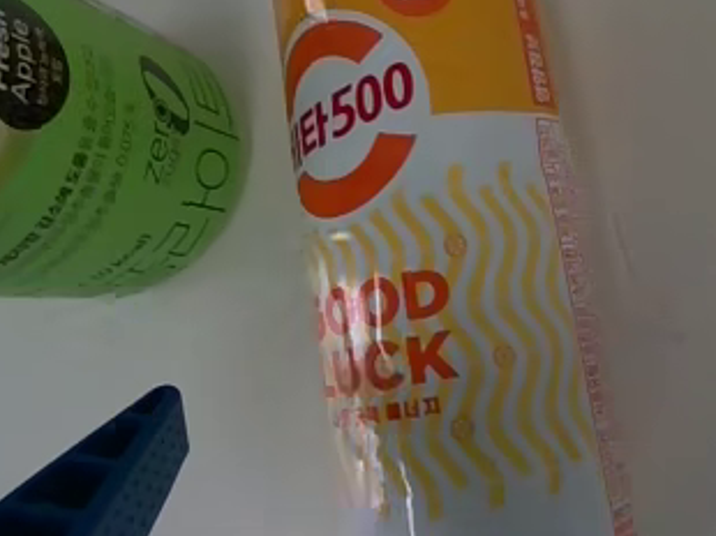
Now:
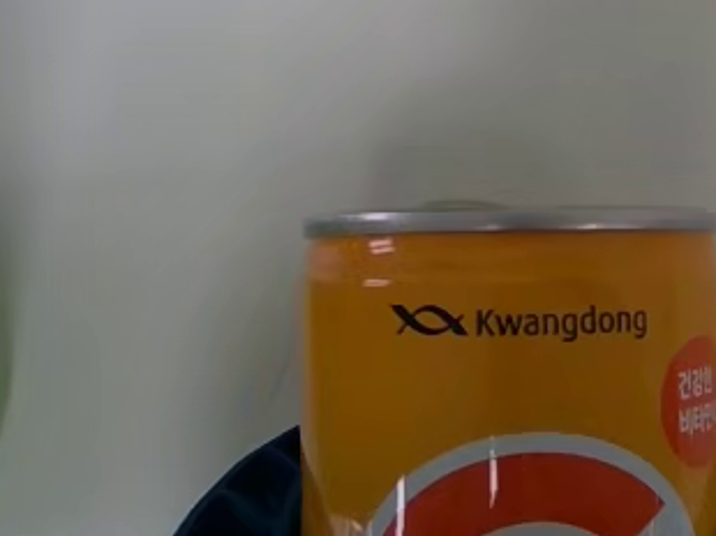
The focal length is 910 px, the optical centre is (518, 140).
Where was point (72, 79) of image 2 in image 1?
out of view
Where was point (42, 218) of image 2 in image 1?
[233, 14]
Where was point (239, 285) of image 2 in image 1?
hidden
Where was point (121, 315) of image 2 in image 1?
hidden
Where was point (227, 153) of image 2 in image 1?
out of view
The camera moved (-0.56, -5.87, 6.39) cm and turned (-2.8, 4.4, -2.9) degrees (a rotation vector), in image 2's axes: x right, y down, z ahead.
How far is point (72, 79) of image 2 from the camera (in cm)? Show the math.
In image 1: out of view, so can't triangulate
Depth ≈ 15.4 cm
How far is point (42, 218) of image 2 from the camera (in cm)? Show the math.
In image 1: (233, 14)
Lens distortion: small
Without the rotation = (233, 14) rotated by (2.8, -4.4, 2.9) degrees = (160, -52)
Shift in y = -52 - 218 = -270 px
Pixels from centre = -52 - 140 = -192 px
Depth = (focal length · move down - pixels from centre · move ahead) / shift = (910 · (-5.87) - (-192) · 6.39) / (-270) = (-5341.7 - (-1226.88)) / (-270) = -4114.82 / (-270) = 15.2 cm
